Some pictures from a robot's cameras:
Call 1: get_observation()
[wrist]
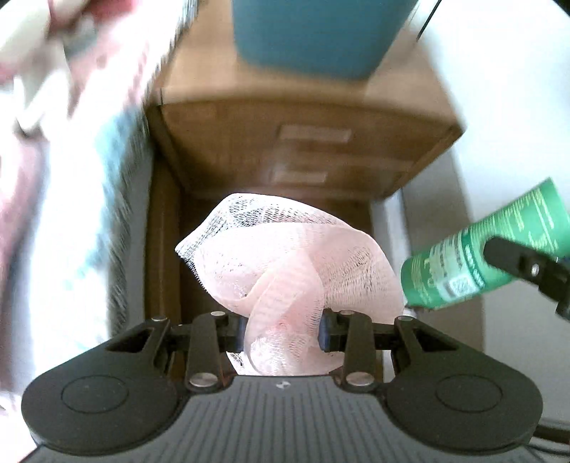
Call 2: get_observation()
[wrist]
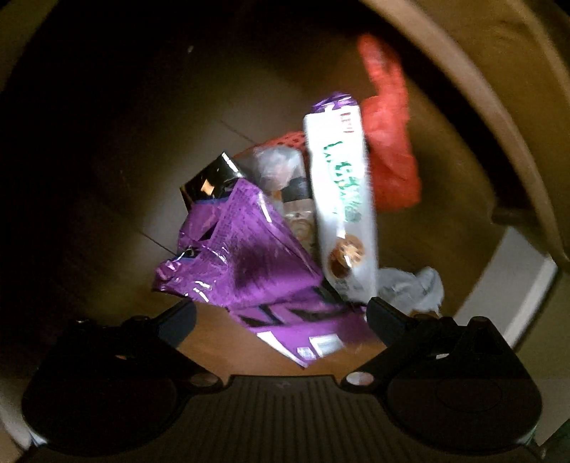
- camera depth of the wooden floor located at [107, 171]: 22.2 centimeters.
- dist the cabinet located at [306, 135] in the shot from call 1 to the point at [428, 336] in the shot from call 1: 36.3 centimeters.
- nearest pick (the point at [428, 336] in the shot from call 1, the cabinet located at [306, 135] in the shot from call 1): The point at [428, 336] in the shot from call 1.
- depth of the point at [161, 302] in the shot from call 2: 26.8 centimeters.
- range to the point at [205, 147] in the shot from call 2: 23.0 centimeters.
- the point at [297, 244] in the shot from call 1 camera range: 12.3 centimeters.
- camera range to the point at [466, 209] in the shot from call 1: 42.9 centimeters.
